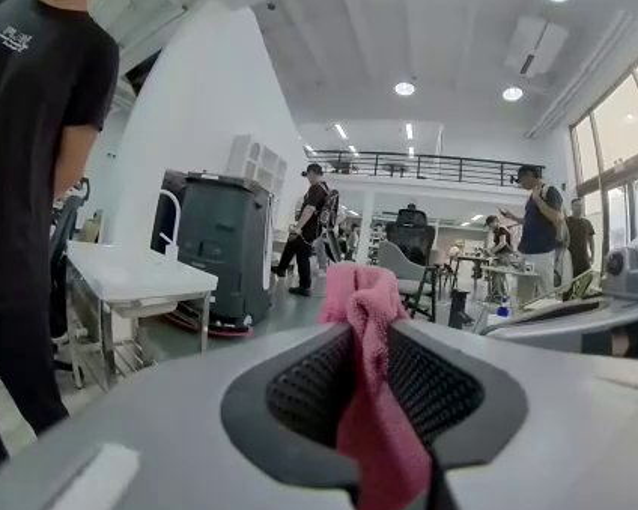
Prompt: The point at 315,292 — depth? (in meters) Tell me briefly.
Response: I'd estimate 3.05 m.

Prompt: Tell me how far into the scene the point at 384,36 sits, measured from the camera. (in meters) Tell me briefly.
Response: Its depth is about 3.82 m.

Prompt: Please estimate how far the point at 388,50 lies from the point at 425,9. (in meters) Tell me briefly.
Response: ~1.57 m

